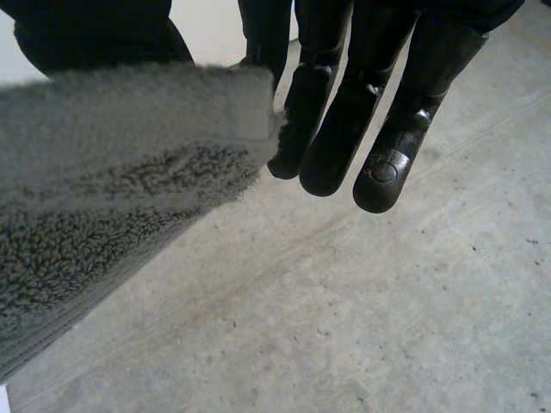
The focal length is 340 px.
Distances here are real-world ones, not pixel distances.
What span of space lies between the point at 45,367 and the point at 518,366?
0.913m

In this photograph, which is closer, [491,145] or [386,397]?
[386,397]

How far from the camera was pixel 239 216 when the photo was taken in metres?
0.792

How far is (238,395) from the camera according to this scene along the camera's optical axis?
0.627m

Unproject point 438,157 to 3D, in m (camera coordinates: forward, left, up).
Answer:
(0.858, -0.422, 0.119)

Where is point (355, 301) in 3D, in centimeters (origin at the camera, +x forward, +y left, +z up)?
(70.1, -17.1, -20.3)

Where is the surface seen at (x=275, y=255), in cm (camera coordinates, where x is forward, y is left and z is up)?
(74.7, -0.6, -11.5)

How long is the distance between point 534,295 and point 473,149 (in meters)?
0.373

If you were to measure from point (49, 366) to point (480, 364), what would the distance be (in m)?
0.834

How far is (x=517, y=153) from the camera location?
861mm

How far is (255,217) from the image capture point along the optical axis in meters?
0.790

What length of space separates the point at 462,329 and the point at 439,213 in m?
0.255

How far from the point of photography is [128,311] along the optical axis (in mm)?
699

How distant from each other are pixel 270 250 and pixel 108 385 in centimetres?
40.8

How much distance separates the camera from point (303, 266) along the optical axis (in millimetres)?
735

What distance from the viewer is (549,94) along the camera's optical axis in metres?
0.949

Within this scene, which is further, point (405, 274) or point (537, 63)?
point (537, 63)

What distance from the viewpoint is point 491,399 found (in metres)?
0.617

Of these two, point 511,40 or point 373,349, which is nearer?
point 373,349

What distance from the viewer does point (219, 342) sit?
2.195 feet

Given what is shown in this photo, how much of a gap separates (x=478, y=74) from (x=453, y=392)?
85.6 centimetres
